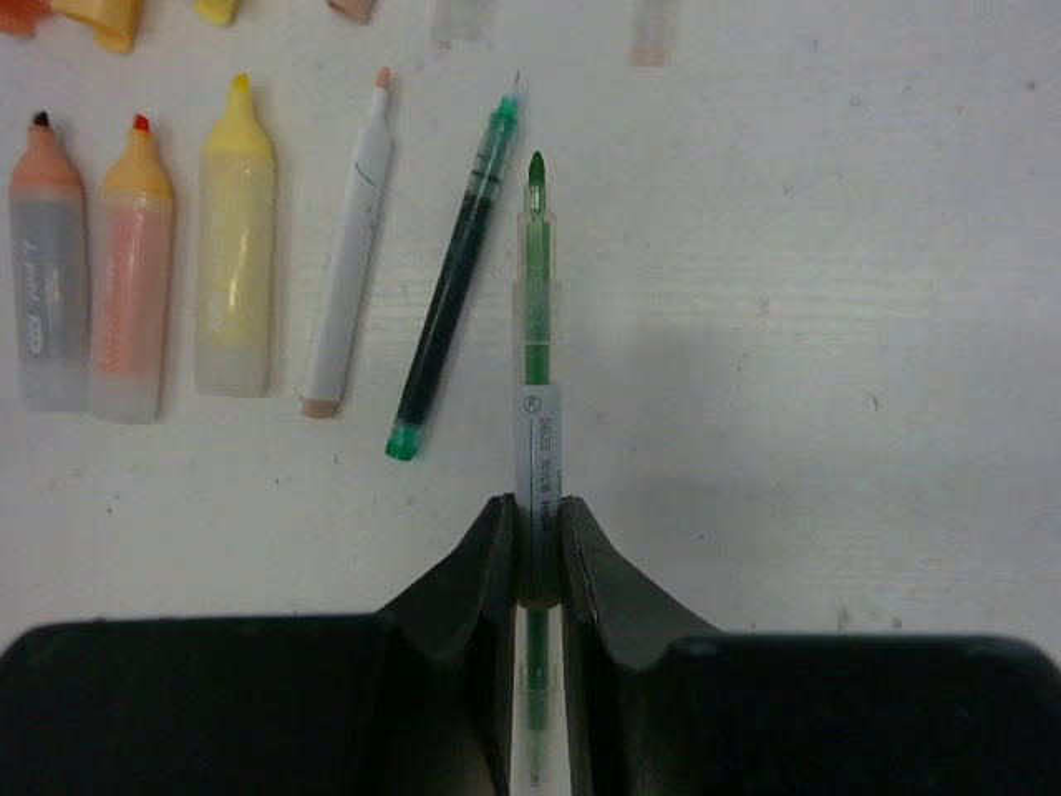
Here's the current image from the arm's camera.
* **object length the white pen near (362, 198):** 11.1 cm
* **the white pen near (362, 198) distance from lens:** 20.2 cm
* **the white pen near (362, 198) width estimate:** 1.2 cm
